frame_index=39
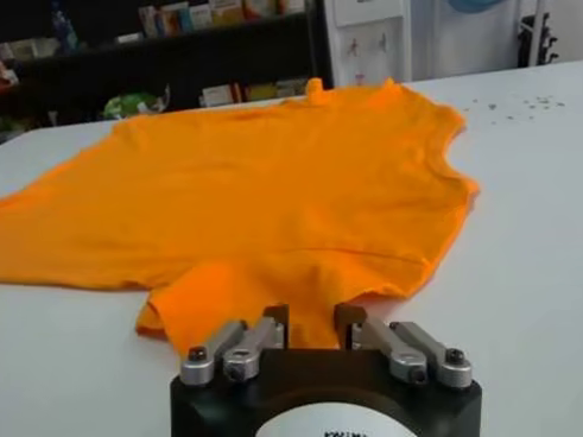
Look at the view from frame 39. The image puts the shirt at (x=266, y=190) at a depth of forty centimetres.
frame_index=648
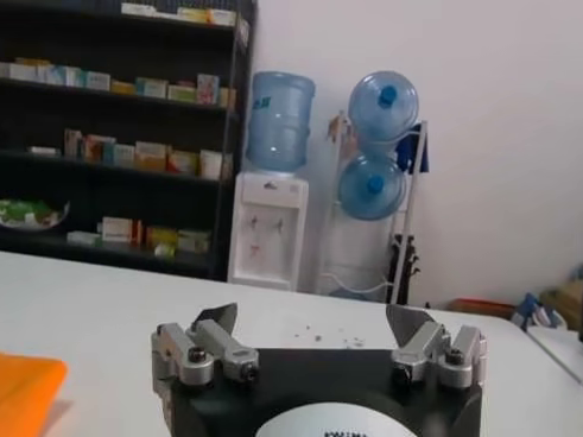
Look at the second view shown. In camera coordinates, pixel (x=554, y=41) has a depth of one hundred seventy-six centimetres.
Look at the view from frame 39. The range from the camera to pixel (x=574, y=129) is thirty-nine centimetres.
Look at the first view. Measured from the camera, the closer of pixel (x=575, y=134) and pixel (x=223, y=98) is pixel (x=575, y=134).
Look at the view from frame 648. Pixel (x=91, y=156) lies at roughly one hundred eighty-eight centimetres from the camera.
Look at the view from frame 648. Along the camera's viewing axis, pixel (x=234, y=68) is one hundred sixty centimetres out.
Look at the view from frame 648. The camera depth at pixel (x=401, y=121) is one hundred forty-seven centimetres.
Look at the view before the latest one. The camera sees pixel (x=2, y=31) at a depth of two hundred eight centimetres.
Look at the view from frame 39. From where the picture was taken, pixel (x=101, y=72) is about two hundred six centimetres away.
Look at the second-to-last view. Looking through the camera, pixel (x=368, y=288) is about twenty-four centimetres away.
